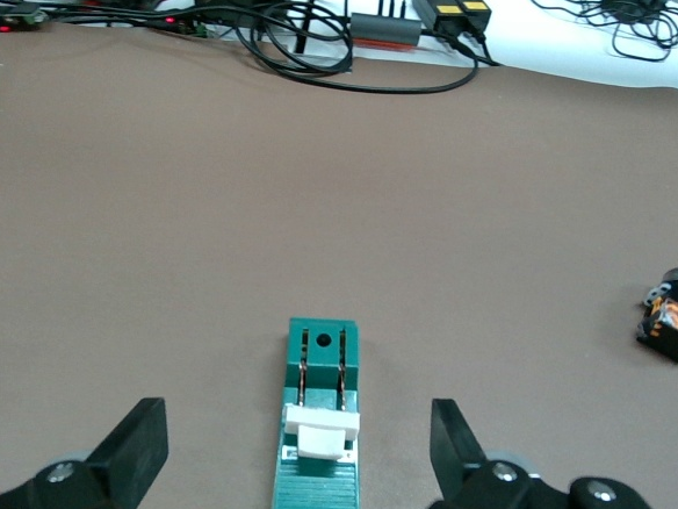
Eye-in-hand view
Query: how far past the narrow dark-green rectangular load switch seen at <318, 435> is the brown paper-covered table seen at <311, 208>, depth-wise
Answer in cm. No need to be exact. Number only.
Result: 17
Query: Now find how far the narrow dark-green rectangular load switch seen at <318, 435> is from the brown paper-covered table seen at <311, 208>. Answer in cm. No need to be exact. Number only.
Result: 21
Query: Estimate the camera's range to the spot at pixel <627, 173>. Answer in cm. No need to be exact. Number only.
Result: 46
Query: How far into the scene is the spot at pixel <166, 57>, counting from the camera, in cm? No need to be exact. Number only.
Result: 53
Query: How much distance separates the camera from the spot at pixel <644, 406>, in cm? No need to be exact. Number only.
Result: 29
